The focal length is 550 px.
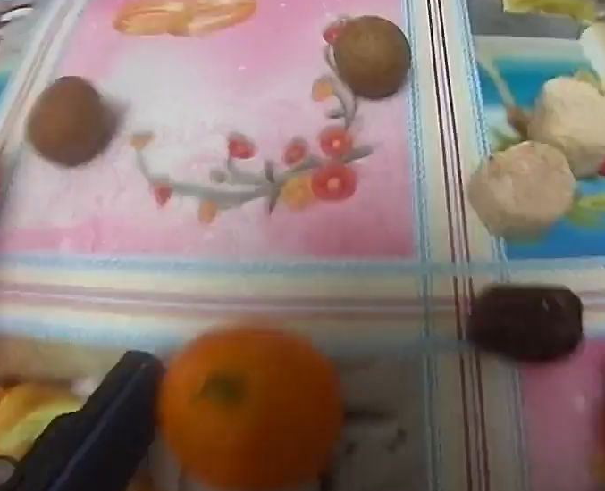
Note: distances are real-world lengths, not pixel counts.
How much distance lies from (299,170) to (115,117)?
0.06 metres

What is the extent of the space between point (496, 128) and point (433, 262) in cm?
4.7

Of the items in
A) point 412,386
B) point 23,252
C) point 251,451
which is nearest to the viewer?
point 251,451

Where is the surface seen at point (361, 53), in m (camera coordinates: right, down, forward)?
(0.015, -0.052, 0.142)

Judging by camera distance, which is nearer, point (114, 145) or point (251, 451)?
point (251, 451)

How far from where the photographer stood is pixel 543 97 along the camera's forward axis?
134mm

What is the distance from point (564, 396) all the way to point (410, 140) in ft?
0.26

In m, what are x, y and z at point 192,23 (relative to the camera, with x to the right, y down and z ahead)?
(-0.040, -0.075, 0.177)

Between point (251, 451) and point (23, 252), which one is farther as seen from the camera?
point (23, 252)

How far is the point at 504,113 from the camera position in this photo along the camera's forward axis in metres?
0.15

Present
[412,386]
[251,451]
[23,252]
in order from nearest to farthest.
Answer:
[251,451]
[412,386]
[23,252]

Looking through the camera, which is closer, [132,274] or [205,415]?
[205,415]

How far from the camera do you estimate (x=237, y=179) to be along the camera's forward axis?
0.14 m

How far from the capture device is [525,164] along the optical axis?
0.12 meters

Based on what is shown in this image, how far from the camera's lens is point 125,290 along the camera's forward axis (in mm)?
132

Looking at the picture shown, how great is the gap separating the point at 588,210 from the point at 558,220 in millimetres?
18

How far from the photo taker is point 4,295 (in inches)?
5.28

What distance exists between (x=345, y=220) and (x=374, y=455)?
5.8 centimetres

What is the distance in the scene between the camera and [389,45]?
142 millimetres

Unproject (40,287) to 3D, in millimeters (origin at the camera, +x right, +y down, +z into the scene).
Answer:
(-70, 12, 134)

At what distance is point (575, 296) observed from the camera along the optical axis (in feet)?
0.36

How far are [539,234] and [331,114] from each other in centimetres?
6.7

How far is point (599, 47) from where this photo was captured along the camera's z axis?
160 millimetres
